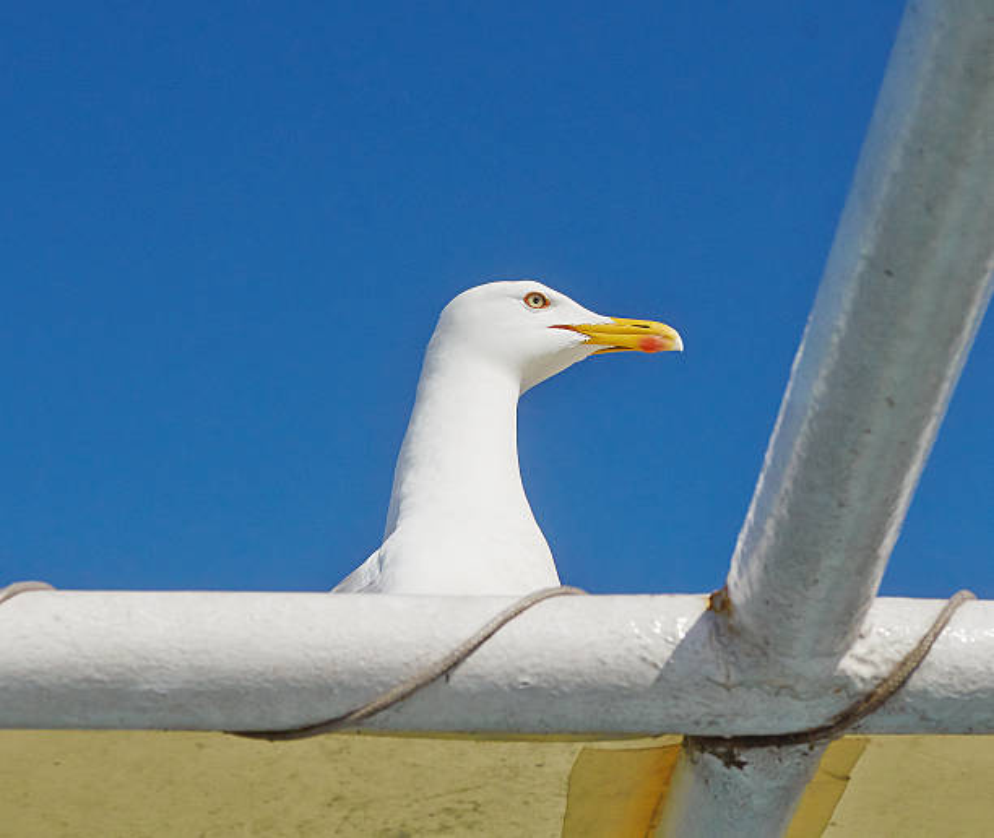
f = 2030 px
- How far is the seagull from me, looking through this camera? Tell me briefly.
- About 1.037 metres from the camera.
